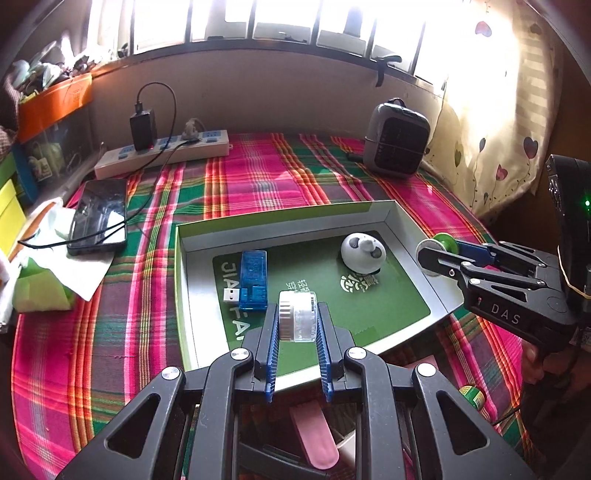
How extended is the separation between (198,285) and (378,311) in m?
0.158

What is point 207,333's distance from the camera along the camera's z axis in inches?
6.02

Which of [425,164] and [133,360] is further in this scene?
[425,164]

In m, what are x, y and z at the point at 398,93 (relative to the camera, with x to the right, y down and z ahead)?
(0.270, -0.410, 0.442)

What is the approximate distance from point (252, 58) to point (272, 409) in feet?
1.840

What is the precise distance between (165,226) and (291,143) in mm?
309

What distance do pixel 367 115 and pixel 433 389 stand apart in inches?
23.43

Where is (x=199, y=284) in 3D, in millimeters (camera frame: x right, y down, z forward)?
(-81, 28, 180)

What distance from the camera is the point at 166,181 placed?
0.930 feet

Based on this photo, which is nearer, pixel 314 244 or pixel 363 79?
pixel 314 244

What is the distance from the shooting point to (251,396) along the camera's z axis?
6.1 cm

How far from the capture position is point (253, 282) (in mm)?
172

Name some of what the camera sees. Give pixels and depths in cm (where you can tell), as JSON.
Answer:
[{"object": "green-capped bottle", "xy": [471, 395]}, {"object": "blue USB stick", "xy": [253, 279], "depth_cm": 17.4}, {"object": "green-bottomed box", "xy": [284, 229], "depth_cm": 22.3}, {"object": "phone", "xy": [98, 216]}]

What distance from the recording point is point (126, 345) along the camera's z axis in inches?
5.21

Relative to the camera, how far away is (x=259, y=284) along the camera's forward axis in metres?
0.173

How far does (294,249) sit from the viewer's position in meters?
0.222

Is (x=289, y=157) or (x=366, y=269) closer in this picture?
(x=366, y=269)

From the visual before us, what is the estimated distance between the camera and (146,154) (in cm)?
29.2
